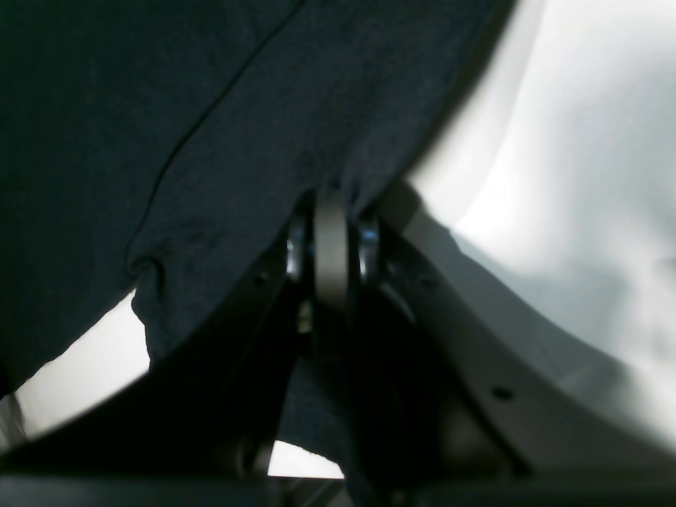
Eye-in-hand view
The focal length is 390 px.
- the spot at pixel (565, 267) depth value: 3.7 in
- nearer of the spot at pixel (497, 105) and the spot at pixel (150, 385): the spot at pixel (150, 385)
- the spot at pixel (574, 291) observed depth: 3.7 in
